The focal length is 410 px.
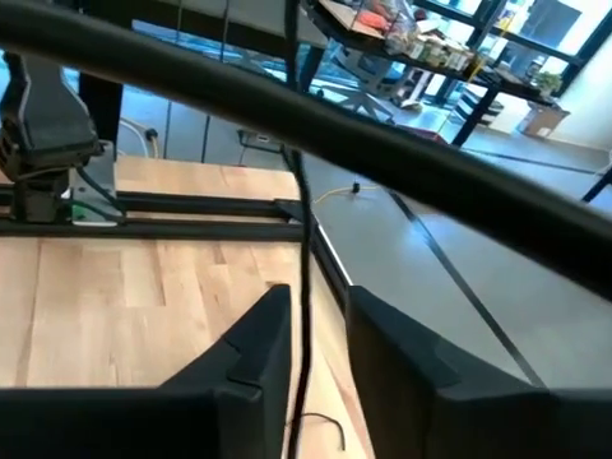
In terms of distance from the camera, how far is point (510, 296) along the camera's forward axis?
224.2 cm

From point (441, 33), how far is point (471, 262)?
123.8 centimetres

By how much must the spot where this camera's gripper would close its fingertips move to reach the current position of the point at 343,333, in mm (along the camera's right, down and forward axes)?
(43, 115, 423)

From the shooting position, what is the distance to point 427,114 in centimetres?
377.5

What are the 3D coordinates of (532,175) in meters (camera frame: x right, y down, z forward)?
(1.947, -0.468, 3.658)

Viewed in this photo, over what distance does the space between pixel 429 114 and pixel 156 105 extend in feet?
8.062

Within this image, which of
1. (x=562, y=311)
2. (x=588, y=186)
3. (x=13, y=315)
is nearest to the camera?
(x=13, y=315)

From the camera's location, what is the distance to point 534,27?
13.537 ft

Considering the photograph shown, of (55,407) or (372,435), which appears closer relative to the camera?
(55,407)

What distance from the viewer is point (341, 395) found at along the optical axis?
463 mm

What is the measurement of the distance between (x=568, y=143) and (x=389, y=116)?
8.970 feet

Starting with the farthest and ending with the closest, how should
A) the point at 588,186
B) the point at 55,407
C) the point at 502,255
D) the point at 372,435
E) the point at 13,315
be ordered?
the point at 588,186
the point at 502,255
the point at 13,315
the point at 372,435
the point at 55,407

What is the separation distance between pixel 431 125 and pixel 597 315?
1898 mm

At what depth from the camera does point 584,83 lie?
4.552 metres

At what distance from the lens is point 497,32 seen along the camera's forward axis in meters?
4.006

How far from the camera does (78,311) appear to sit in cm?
41.7

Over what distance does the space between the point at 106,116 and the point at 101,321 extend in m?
0.457

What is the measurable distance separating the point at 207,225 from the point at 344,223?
5.409ft

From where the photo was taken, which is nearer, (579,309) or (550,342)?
(550,342)

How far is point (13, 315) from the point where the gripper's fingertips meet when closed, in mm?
410

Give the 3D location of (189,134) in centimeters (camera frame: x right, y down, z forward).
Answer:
(-65.5, -53.1, 226.9)

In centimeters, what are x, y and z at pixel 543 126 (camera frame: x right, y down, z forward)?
(262.5, -113.7, 469.6)

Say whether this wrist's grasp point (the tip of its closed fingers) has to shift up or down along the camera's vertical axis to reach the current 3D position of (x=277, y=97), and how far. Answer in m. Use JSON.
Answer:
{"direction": "up", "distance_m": 0.034}

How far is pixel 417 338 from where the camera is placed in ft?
0.249

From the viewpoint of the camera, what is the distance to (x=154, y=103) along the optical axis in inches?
93.66

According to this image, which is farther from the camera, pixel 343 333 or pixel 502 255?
pixel 502 255

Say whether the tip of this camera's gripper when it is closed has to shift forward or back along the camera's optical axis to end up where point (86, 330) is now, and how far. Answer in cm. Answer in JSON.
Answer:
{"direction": "forward", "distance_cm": 29.6}
